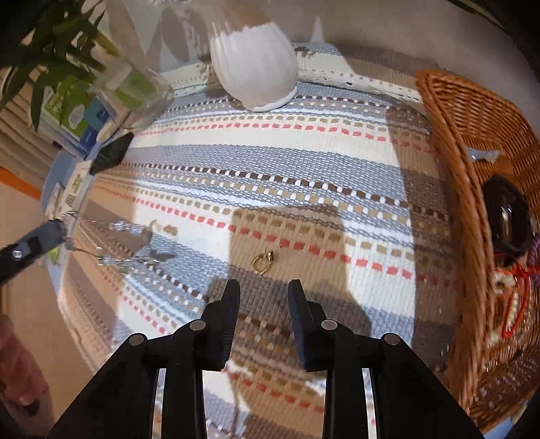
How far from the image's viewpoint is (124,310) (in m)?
0.201

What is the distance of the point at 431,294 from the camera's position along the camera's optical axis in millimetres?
117

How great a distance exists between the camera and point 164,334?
6.87 inches

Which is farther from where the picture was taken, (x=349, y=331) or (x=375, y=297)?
(x=375, y=297)

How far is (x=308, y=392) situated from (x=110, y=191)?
0.406 m

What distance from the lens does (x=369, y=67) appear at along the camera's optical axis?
0.179 metres

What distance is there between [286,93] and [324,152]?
0.094 m

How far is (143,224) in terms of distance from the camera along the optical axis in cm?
23.0

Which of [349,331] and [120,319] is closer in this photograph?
[349,331]

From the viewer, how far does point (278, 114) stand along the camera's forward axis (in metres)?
0.218

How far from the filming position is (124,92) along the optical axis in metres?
0.238

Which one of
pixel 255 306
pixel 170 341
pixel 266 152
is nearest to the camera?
pixel 170 341

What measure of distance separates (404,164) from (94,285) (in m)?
0.432

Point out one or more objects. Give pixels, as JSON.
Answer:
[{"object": "small gold ring", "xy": [262, 262]}]

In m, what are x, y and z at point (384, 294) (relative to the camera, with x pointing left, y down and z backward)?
(-0.088, 0.047, -0.131)

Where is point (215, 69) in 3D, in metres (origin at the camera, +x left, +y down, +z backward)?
(0.056, -0.177, -0.173)

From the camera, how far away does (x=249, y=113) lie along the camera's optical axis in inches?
9.13

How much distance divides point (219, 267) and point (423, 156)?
21.9 cm
